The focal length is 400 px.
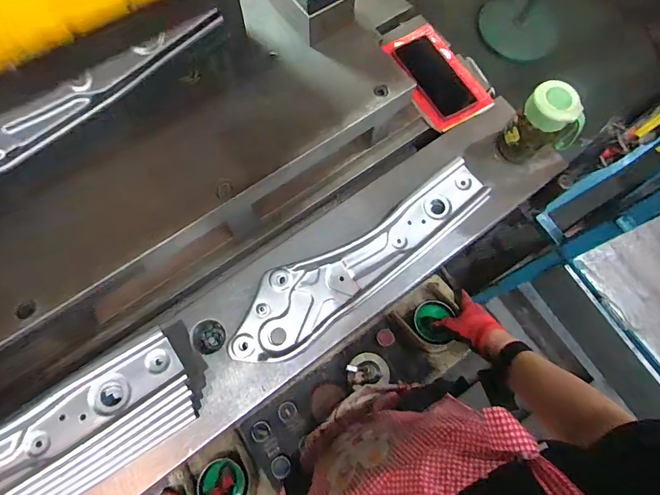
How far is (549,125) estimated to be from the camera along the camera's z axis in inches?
22.15

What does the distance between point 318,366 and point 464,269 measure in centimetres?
112.7

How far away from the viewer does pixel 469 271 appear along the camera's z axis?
1.635 meters

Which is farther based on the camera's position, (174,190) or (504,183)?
(504,183)

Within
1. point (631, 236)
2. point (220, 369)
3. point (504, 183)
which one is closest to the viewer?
point (220, 369)

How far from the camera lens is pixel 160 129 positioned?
1.578ft

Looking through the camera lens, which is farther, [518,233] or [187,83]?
[518,233]

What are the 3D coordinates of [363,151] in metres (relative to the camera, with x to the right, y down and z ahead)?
(0.052, -0.146, 0.601)

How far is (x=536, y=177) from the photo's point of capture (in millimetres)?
654

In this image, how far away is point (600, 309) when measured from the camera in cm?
86.3

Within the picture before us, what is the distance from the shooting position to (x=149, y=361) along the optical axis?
1.560ft

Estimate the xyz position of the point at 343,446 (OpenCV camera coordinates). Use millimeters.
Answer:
(13, 192, 383)

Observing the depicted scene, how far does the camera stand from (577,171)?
0.661m

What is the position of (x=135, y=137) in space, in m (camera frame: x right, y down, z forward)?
(-0.229, -0.130, 0.475)

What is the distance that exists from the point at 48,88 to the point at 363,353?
0.558m

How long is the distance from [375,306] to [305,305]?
4.11 inches

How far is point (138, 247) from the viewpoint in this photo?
486 mm

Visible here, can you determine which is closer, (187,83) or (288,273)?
(187,83)

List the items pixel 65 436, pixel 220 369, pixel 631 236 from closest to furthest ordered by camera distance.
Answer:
pixel 65 436
pixel 220 369
pixel 631 236

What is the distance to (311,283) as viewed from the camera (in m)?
0.555

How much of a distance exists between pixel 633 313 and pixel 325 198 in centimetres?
73.7

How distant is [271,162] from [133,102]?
167mm

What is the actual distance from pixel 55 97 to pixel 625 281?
108.6 cm
